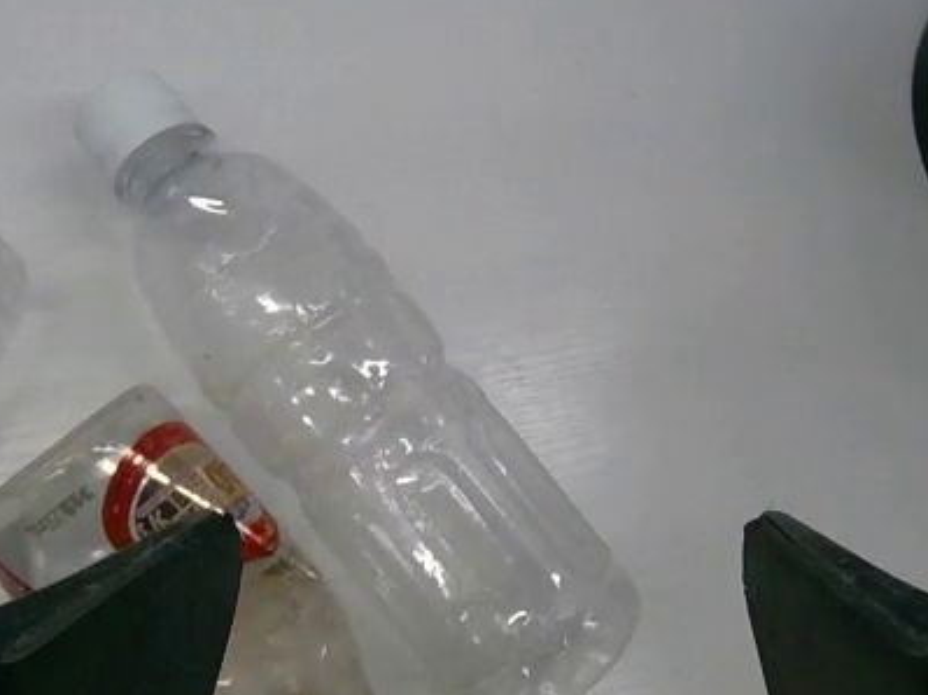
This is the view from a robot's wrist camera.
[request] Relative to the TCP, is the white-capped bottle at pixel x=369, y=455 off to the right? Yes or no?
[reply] no
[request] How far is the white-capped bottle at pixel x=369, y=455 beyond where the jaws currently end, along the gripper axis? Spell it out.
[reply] sixty-eight millimetres
